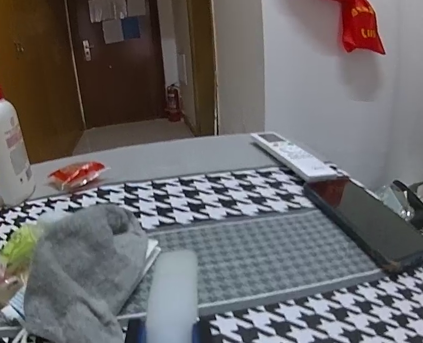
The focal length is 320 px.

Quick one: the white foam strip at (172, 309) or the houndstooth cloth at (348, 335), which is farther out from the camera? The more distant is the houndstooth cloth.
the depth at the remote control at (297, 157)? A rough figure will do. It's 17 inches away.
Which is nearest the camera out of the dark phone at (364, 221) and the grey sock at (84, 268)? Closer: the grey sock
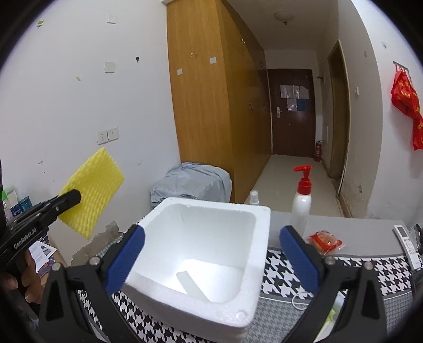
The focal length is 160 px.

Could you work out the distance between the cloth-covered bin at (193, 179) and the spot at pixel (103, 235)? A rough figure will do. My estimate is 34 inches.
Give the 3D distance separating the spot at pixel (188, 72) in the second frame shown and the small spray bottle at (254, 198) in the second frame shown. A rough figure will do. About 56 inches, straight-line.
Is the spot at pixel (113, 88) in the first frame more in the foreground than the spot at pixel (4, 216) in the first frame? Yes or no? no
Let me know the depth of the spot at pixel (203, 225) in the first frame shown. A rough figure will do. I'd say 13 inches.
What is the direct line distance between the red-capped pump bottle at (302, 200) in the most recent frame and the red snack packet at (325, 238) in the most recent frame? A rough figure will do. I get 6 inches.
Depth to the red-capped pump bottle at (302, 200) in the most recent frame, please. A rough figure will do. It's about 10 inches away.
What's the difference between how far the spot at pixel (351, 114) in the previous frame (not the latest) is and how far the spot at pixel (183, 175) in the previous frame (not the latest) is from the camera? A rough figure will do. It's 41 inches deeper.
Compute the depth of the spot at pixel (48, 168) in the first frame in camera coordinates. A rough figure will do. It's 19 inches away.
